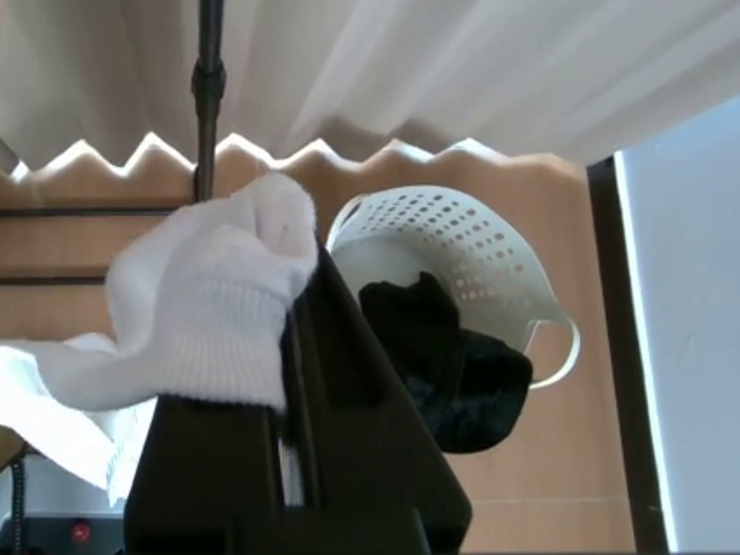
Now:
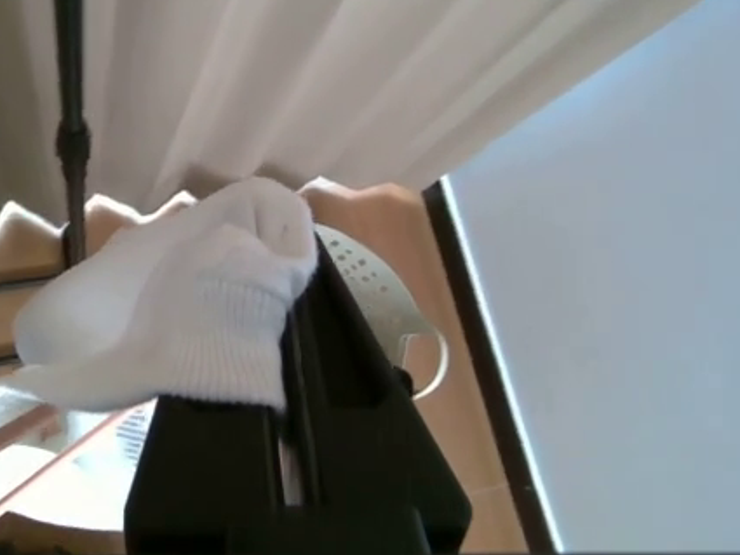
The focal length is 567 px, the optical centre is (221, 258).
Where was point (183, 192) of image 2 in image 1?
[319, 140]
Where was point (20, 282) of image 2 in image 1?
[149, 210]
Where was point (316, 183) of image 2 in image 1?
[463, 145]
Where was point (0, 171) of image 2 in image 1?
[143, 104]
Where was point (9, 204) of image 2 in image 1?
[149, 136]
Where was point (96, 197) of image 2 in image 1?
[232, 137]
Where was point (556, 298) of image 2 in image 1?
[730, 306]
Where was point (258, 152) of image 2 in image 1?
[400, 112]
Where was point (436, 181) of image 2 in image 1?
[608, 157]
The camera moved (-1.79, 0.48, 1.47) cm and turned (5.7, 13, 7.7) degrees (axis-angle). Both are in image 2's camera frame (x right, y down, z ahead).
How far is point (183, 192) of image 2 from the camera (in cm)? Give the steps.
In image 1: (319, 140)
Lens distortion: small
Corrected for the turn = (319, 140) rotated by (-5.7, -13, -7.7) degrees = (177, 196)
Parallax in x = 177 - 183 = -6 px, too small to triangulate
Estimated depth ≈ 140.2 cm
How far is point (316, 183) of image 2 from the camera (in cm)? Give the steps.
In image 1: (463, 145)
Lens distortion: small
Corrected for the turn = (463, 145) rotated by (-5.7, -13, -7.7) degrees = (308, 187)
Parallax in x = 308 - 316 = -8 px, too small to triangulate
Estimated depth ≈ 153.8 cm
